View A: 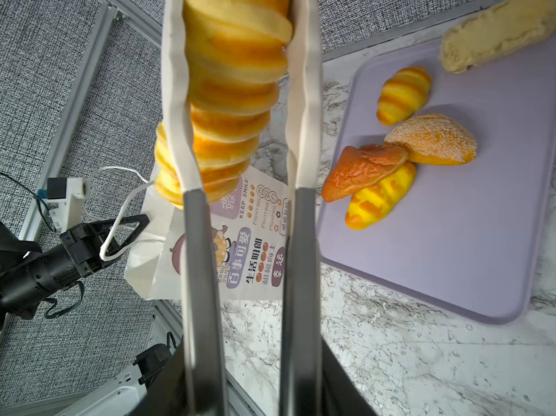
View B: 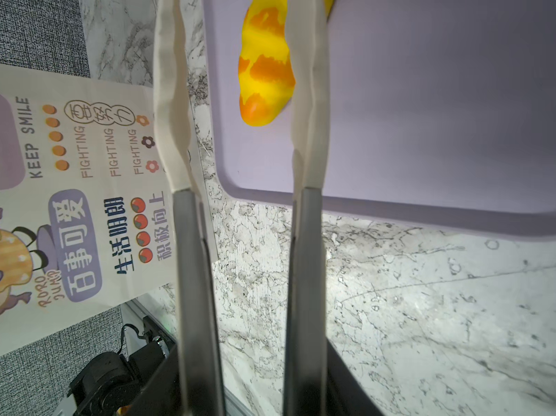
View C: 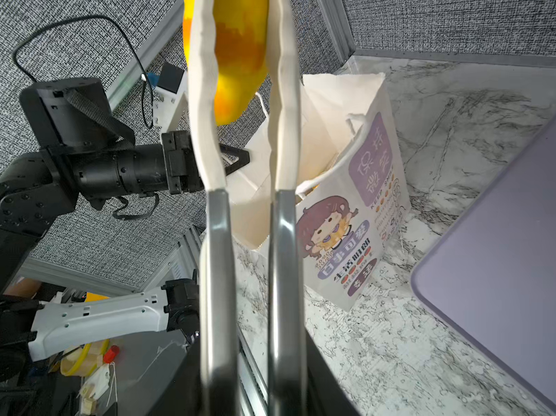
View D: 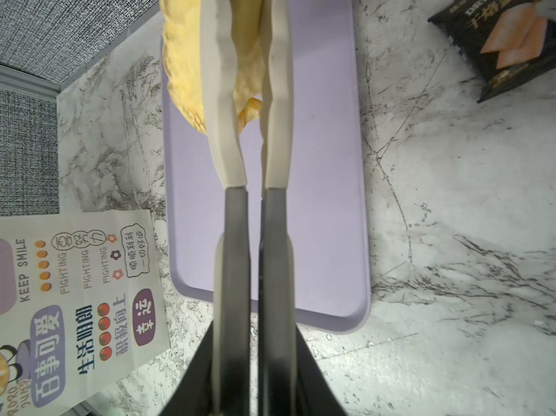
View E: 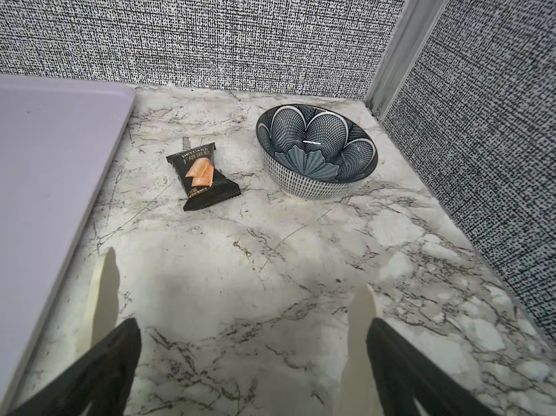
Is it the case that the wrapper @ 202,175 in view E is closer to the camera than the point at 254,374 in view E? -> No.
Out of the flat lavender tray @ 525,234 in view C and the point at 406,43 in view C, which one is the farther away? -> point at 406,43 in view C
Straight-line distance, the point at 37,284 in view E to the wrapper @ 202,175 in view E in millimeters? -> 138
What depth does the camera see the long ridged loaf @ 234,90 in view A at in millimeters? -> 99
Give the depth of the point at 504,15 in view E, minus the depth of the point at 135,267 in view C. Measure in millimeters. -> -438
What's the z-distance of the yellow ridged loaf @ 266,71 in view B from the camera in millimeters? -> 169
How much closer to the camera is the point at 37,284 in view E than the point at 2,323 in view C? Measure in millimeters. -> 150
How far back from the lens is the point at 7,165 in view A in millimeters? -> 478
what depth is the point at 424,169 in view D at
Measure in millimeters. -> 200
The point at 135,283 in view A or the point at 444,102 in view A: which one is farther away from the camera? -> point at 444,102 in view A
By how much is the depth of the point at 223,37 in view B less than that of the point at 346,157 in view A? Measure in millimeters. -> 162
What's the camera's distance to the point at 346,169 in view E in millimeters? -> 249
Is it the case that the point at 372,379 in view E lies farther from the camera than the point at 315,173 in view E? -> No.
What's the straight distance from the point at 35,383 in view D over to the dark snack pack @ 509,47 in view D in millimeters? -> 480
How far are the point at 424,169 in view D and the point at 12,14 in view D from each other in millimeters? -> 716
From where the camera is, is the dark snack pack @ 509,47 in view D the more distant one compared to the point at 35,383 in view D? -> No.
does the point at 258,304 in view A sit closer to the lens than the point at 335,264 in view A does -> No.
